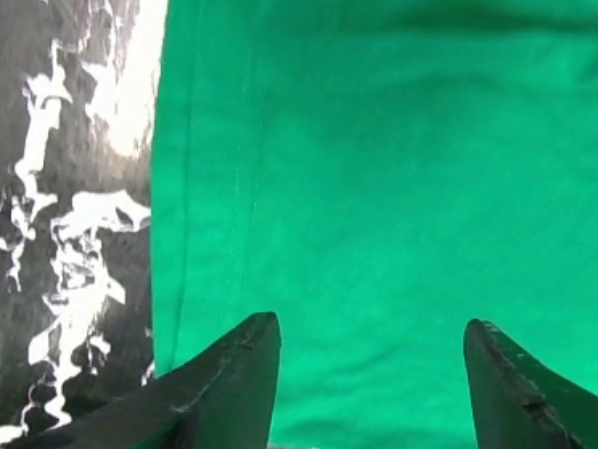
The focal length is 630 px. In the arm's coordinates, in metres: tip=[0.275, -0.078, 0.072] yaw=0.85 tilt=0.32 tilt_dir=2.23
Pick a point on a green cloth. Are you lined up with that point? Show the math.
Green cloth: at (568, 105)
Going straight down, the gripper lands at: (362, 215)
Gap right in the picture ≈ 0.061 m
Gap up in the picture ≈ 0.036 m
Picture right, in the arm's axes = (cos(yaw), sin(yaw)) = (cos(0.85), sin(0.85)) = (0.660, 0.751)
Picture up, in the arm's axes = (-sin(yaw), cos(yaw)) = (-0.751, 0.660)
Move = gap right × picture right + gap up × picture up = 0.061 × (0.660, 0.751) + 0.036 × (-0.751, 0.660) = (0.013, 0.070) m
New position = tip + move = (0.275, -0.078) + (0.013, 0.070) = (0.288, -0.008) m
Distance to move = √(0.013² + 0.070²) = 0.071 m
Lined up (within 0.02 m)? 0.071 ≥ 0.02, so no
